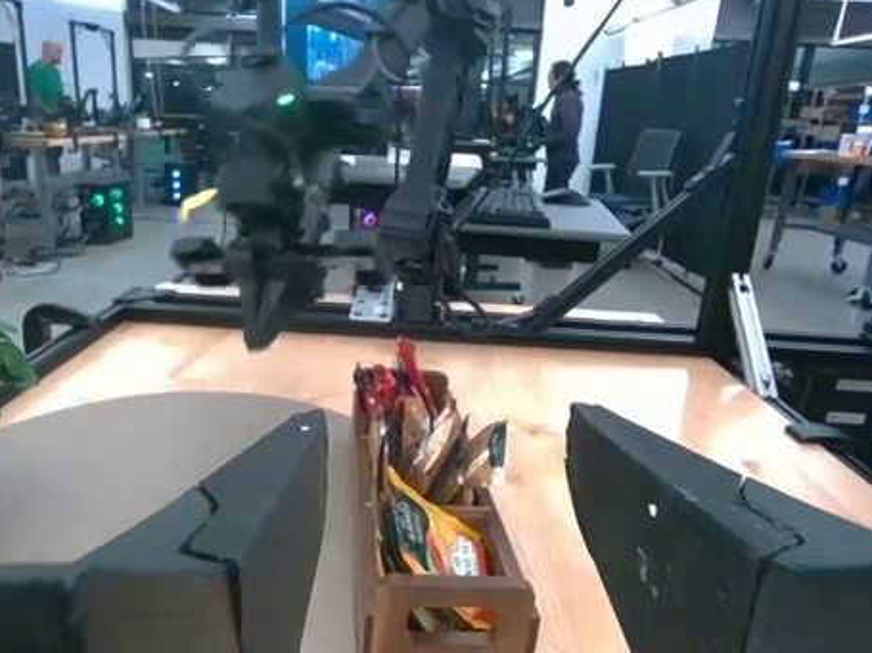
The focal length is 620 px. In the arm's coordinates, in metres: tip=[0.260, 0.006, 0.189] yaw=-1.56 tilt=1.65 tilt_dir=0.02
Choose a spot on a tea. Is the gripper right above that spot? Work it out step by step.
Tea: pixel (422, 466)
Going straight down, the gripper lands: below the image
Error right in the image ~ 0.015 m
Error up in the image ~ 0.200 m
Image right, in the arm's axes = (cos(yaw), sin(yaw)) = (cos(-1.56), sin(-1.56)) = (0.011, -1.000)
Image up, in the arm's axes = (-sin(yaw), cos(yaw)) = (1.000, 0.011)
Move = error right * image right + error up * image up = 0.015 * (0.011, -1.000) + 0.200 * (1.000, 0.011) = (0.200, -0.013) m
Goal = tip + move = (0.260, 0.006) + (0.200, -0.013) = (0.460, -0.007) m
Length of the move = sqrt(0.200**2 + (-0.013)**2) = 0.200 m
Lined up (within 0.02 m)? 0.200 >= 0.02, so no
